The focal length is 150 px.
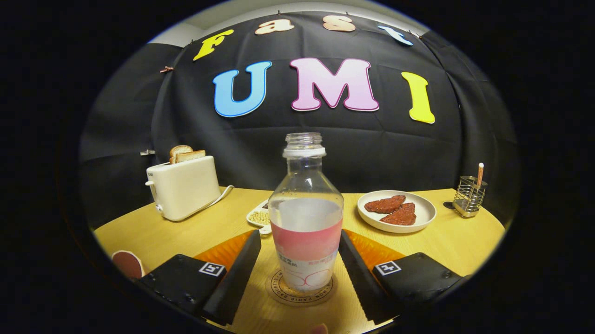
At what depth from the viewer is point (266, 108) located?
1.845 ft

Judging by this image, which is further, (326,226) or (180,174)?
(180,174)

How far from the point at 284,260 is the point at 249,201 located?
1.114ft

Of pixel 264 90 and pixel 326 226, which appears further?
pixel 264 90

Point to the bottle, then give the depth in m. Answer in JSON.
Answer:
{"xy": [306, 217], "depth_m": 0.096}

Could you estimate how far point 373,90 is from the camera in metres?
0.475

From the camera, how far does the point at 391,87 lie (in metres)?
0.457

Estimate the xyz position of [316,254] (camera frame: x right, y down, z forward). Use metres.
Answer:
(0.012, 0.072, 0.101)

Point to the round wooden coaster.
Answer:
(301, 290)

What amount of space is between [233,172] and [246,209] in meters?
0.360

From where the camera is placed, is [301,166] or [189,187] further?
[189,187]

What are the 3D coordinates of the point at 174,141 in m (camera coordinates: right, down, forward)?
(-0.807, -0.232, 0.695)

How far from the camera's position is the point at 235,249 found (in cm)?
10.1

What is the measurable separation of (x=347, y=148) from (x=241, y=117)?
1.537ft

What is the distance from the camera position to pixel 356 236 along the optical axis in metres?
0.124

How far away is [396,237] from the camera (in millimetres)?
199

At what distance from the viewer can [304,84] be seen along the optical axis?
51.4 centimetres

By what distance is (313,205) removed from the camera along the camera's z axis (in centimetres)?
9.8

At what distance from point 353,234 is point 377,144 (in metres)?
0.507
